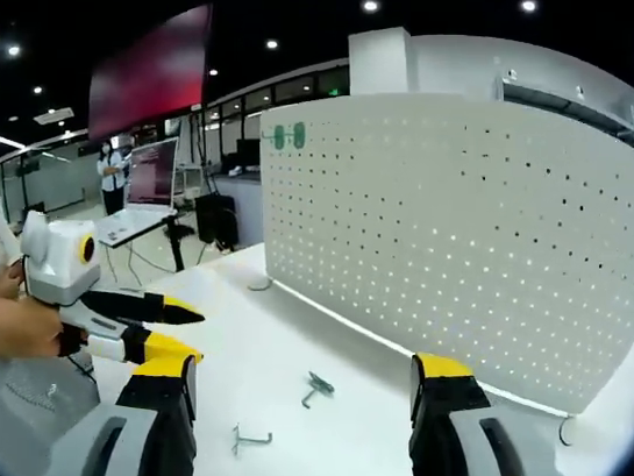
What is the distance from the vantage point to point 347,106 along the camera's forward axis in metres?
0.308

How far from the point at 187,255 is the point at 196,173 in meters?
3.333

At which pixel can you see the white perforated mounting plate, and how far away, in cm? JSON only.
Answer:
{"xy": [475, 235], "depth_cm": 24.1}

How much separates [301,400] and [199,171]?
18.602 ft

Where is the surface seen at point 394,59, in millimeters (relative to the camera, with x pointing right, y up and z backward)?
(851, 1880, -2003)

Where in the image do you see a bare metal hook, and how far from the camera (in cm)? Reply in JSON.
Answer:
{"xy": [255, 441], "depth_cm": 20.2}

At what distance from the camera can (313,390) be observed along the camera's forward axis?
281mm

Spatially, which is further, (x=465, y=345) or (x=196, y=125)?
(x=196, y=125)

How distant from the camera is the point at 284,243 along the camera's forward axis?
483 millimetres

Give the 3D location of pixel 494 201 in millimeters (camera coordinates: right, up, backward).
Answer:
(196, 40, -216)

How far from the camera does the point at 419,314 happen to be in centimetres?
31.6

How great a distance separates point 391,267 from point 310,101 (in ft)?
0.918

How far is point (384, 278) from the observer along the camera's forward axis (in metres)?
0.344

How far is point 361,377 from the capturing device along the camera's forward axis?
304 mm

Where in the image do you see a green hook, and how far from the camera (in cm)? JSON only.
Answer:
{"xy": [317, 388], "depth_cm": 28.7}

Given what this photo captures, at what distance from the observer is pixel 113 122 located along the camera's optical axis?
0.548 m

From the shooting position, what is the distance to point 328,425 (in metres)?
0.232

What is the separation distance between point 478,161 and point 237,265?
57.6 cm

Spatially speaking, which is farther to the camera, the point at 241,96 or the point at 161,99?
the point at 241,96

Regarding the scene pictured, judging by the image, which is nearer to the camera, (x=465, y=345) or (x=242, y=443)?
(x=242, y=443)
